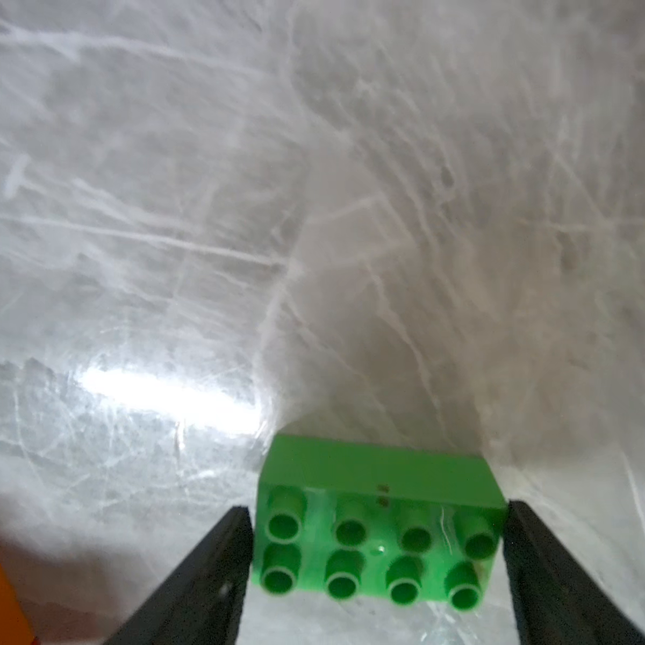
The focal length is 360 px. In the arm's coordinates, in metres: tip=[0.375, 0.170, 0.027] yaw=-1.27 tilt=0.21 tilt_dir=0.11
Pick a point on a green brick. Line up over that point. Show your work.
Green brick: pixel (380, 536)
Where the gripper would land: (370, 527)
Error right in the picture ≈ 0.002 m
Error up in the picture ≈ 0.000 m
Picture right, in the arm's axes = (cos(yaw), sin(yaw)) = (cos(-1.27), sin(-1.27)) = (0.296, -0.955)
Picture up, in the arm's axes = (-sin(yaw), cos(yaw)) = (0.955, 0.296)
Move = error right · picture right + error up · picture up = 0.002 · (0.296, -0.955) + 0.000 · (0.955, 0.296) = (0.001, -0.002) m
New position = tip + move = (0.375, 0.170) + (0.001, -0.002) = (0.376, 0.168) m
Distance to move = √(0.001² + (-0.002)²) = 0.002 m
Lined up already (within 0.02 m)? 0.002 < 0.02, so yes
